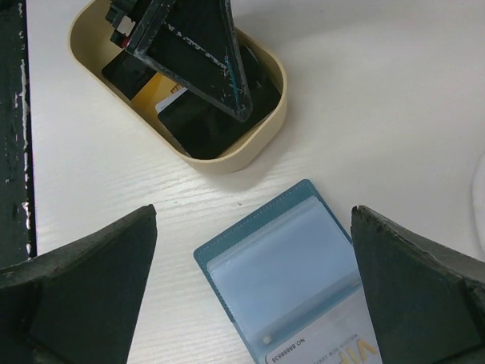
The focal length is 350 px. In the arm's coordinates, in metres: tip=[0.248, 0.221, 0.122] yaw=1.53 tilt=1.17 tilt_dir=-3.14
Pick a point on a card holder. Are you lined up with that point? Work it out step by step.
Card holder: pixel (278, 263)
Where the gripper would land if lowered vertically: (269, 236)
Gap right in the picture ≈ 0.007 m
Gap up in the picture ≈ -0.019 m
Picture right, in the arm's axes = (cos(yaw), sin(yaw)) = (cos(1.53), sin(1.53)) = (0.041, 0.999)
Picture up, in the arm's axes = (-sin(yaw), cos(yaw)) = (-0.999, 0.041)
Move = gap right · picture right + gap up · picture up = 0.007 · (0.041, 0.999) + (-0.019) · (-0.999, 0.041) = (0.019, 0.006) m
Target = tip + move = (0.248, 0.221) + (0.019, 0.006) = (0.267, 0.227) m
Length of the move = √(0.019² + 0.006²) = 0.01992 m
Lined up (within 0.02 m)? 0.01992 < 0.02, so yes
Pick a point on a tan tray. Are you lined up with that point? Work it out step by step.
Tan tray: pixel (94, 50)
Where the gripper would land if lowered vertically: (269, 236)
Gap right in the picture ≈ -0.155 m
Gap up in the picture ≈ 0.166 m
Picture right, in the arm's axes = (cos(yaw), sin(yaw)) = (cos(1.53), sin(1.53)) = (0.041, 0.999)
Picture up, in the arm's axes = (-sin(yaw), cos(yaw)) = (-0.999, 0.041)
Move = gap right · picture right + gap up · picture up = -0.155 · (0.041, 0.999) + 0.166 · (-0.999, 0.041) = (-0.172, -0.148) m
Target = tip + move = (0.248, 0.221) + (-0.172, -0.148) = (0.076, 0.073) m
Length of the move = √((-0.172)² + (-0.148)²) = 0.227 m
Lined up (within 0.02 m)? 0.227 ≥ 0.02, so no
